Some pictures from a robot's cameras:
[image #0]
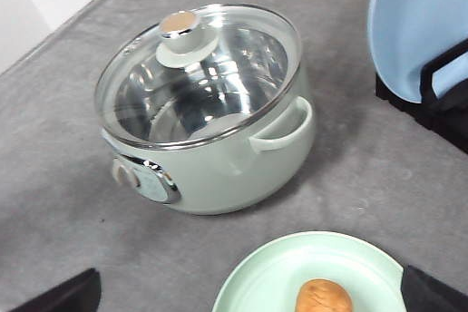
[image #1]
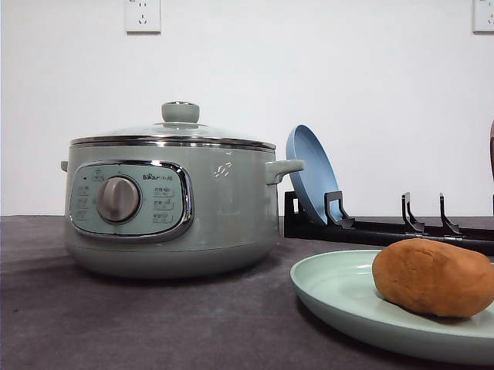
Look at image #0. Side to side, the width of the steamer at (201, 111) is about 0.23 metres.
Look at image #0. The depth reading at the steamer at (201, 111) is 0.58 metres.
